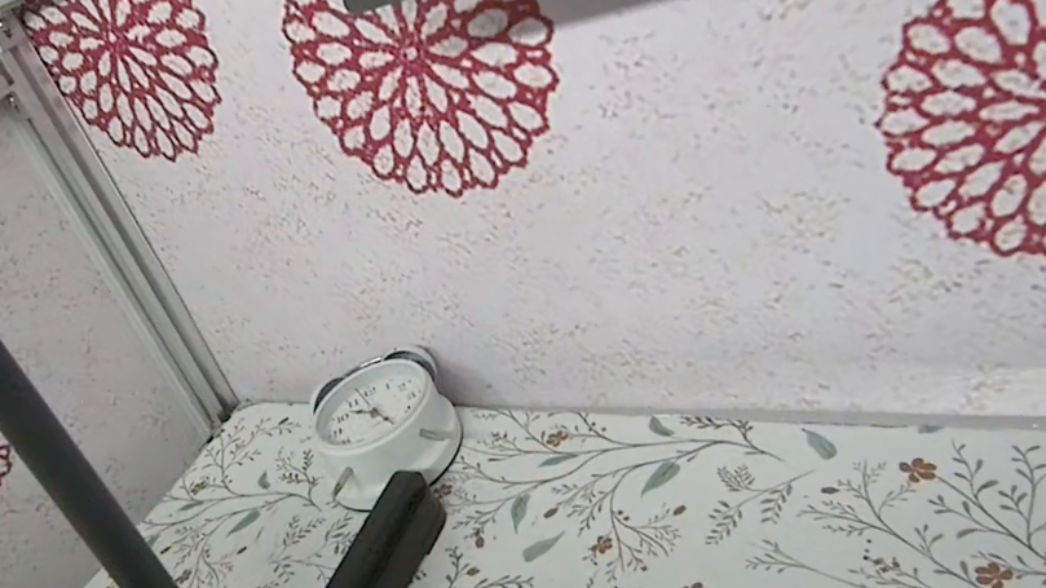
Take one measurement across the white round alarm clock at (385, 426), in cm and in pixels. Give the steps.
Real size ≈ 10.4 cm
Opposite edges: (320, 454), (448, 401)
Size in the image = √((448 − 320)² + (454 − 401)²) = 139 px
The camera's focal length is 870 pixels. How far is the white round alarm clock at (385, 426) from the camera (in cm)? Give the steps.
Distance = focal length × real size / size in the image = 870 × 10.4 / 139 = 65.1 cm
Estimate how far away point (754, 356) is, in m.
0.604
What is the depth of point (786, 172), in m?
0.523
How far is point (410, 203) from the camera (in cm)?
66.8
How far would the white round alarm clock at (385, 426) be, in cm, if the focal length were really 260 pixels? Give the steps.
Distance = focal length × real size / size in the image = 260 × 10.4 / 139 = 19.5 cm
